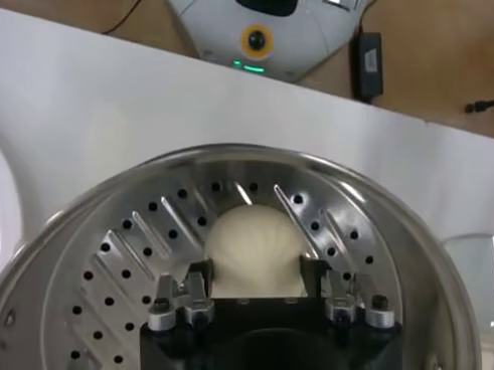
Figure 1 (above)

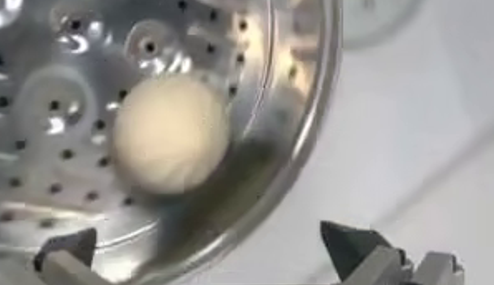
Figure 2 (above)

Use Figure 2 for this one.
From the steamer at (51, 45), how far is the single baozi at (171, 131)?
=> about 9.0cm
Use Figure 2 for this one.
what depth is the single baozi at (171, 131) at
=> about 32.5cm
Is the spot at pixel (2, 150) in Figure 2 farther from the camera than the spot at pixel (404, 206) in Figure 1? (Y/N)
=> Y
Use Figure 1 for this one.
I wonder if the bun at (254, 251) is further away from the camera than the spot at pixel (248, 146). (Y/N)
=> Y
